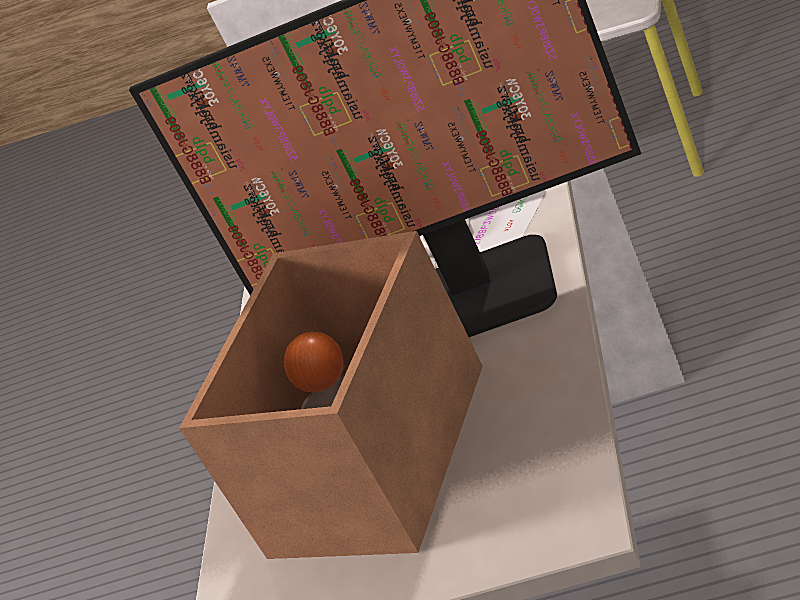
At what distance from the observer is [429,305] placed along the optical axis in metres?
1.670

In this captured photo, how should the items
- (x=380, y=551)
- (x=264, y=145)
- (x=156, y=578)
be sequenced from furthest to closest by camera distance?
(x=156, y=578) → (x=264, y=145) → (x=380, y=551)

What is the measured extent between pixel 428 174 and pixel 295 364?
1.032ft

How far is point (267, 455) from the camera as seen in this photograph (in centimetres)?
153.3

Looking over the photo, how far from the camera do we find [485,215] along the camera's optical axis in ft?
6.722

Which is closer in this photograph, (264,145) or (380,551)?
(380,551)

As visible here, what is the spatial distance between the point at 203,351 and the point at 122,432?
31.3cm

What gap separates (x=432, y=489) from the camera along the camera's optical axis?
1.621 m

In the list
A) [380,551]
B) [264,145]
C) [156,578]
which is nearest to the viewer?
[380,551]

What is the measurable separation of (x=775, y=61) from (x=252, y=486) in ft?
8.651

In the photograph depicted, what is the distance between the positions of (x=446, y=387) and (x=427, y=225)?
24.9cm

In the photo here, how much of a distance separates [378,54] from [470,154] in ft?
0.587

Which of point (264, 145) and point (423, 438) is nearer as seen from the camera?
point (423, 438)

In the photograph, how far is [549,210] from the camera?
199.4cm

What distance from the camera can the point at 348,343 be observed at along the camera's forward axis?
180.8 centimetres

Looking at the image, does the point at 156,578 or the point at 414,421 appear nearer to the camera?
the point at 414,421

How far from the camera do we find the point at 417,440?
1.603 m

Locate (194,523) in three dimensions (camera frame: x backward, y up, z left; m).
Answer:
(-3.254, -0.512, 0.471)

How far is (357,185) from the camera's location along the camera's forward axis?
1.793 m

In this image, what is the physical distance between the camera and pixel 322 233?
72.13 inches

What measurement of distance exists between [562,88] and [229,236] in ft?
1.522

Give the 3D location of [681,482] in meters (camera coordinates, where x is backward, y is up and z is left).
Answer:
(-2.755, -0.354, -0.546)

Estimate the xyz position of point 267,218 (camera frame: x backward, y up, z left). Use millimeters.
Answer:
(-1816, 104, 169)
